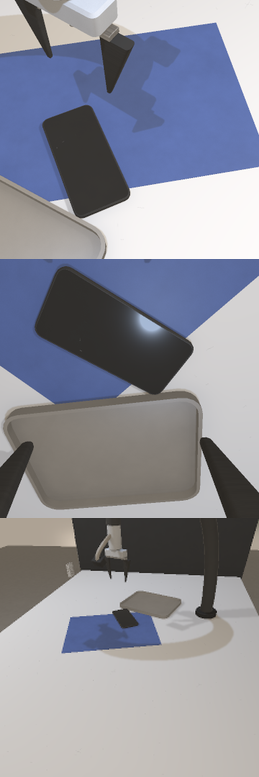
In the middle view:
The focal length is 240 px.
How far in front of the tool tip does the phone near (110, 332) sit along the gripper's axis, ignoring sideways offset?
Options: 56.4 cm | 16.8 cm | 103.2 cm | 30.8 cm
16.8 cm
